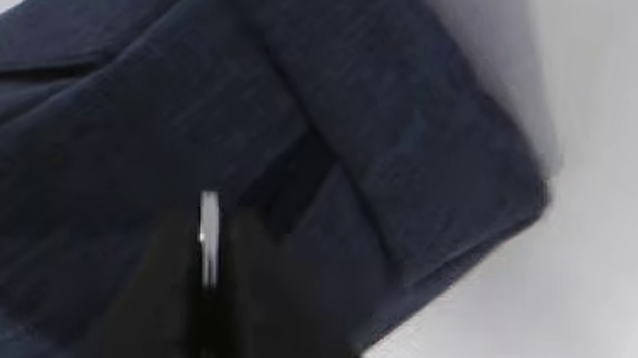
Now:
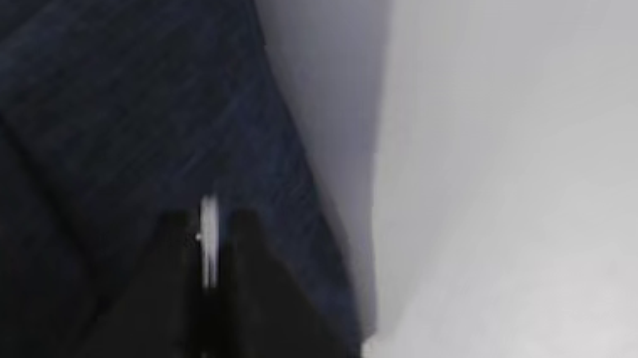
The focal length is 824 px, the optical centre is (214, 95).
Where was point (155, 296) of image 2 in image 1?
on the gripper
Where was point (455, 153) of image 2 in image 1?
[630, 54]
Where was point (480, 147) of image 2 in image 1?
out of view
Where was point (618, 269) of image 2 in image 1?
out of view
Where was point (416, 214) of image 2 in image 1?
[605, 116]
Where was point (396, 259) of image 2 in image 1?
[594, 161]
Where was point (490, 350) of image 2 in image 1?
out of view
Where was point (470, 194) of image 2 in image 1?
out of view
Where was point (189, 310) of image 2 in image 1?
on the gripper
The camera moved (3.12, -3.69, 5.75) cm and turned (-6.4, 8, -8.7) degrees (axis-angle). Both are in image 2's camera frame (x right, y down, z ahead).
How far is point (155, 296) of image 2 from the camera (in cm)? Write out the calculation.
In image 1: it moves with the camera, so can't triangulate
Estimated depth ≈ 9.1 cm
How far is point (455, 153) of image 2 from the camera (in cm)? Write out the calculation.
In image 1: (630, 54)
Lens distortion: small
Corrected for the turn = (630, 54) rotated by (6.4, -8, 8.7) degrees = (505, 18)
Disparity in y = 18 − 153 = -135 px
Pixels from centre = 18 − 95 = -77 px
Depth = (focal length × move down − pixels from centre × move ahead) ÷ disparity = (824 × (-3.69) − (-77) × 5.75) ÷ (-135) = (-3040.56 − (-442.75)) ÷ (-135) = -2597.81 ÷ (-135) = 19.2 cm
